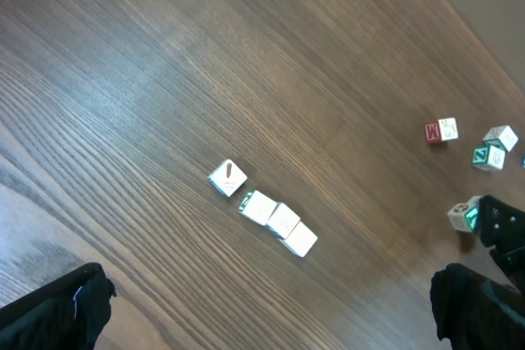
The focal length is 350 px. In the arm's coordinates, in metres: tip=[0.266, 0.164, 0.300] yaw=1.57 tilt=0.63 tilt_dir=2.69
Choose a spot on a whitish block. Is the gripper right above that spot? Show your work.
Whitish block: at (257, 209)
Where the gripper would land: (191, 214)
Gap right in the picture ~ 0.069 m
Gap up in the picture ~ 0.007 m
Picture right, in the arm's axes = (cos(yaw), sin(yaw)) = (cos(1.57), sin(1.57)) = (0.001, 1.000)
Picture up, in the arm's axes = (-sin(yaw), cos(yaw)) = (-1.000, 0.001)
Move = gap right * picture right + gap up * picture up = 0.069 * (0.001, 1.000) + 0.007 * (-1.000, 0.001) = (-0.007, 0.069) m
Target = tip + move = (0.266, 0.164) + (-0.007, 0.069) = (0.259, 0.233) m
Length of the move = sqrt((-0.007)**2 + 0.069**2) = 0.069 m
Lined up (within 0.02 m)? 0.069 >= 0.02, so no
